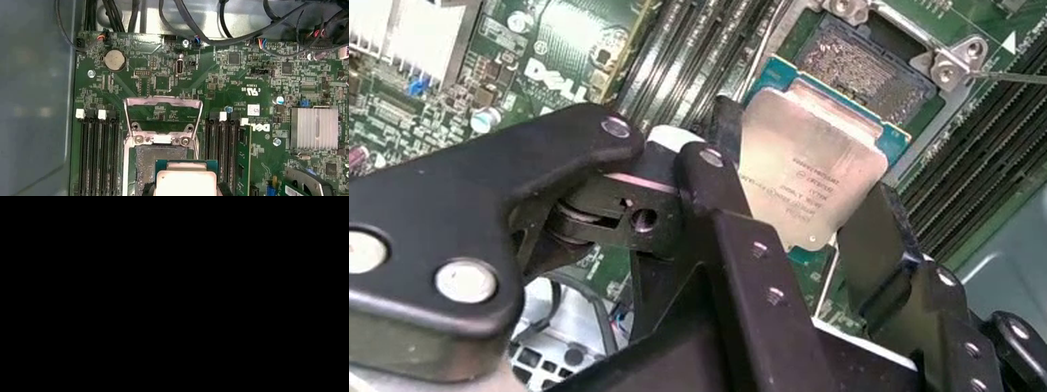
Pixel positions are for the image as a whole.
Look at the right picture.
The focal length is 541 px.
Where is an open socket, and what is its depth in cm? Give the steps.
Location: (870, 67)
Edge pixels: (807, 36), (920, 109)
Span in pixels = √((920 − 807)² + (109 − 36)²) = 135 px
True span ≈ 5.2 cm
Distance = focal length × true span ÷ span in pixels = 541 × 5.2 ÷ 135 = 20.8 cm
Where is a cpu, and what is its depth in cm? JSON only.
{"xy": [814, 161], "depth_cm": 14.6}
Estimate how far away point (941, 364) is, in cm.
8.7
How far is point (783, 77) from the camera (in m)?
0.139
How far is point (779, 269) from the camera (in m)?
0.084
